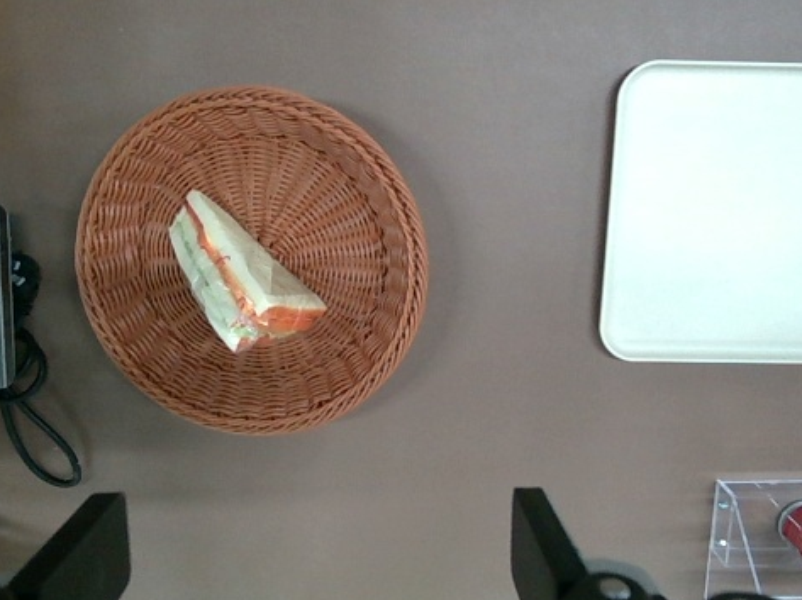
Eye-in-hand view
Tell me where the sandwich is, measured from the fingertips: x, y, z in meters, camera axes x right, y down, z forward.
[-0.096, -0.034, 0.314]
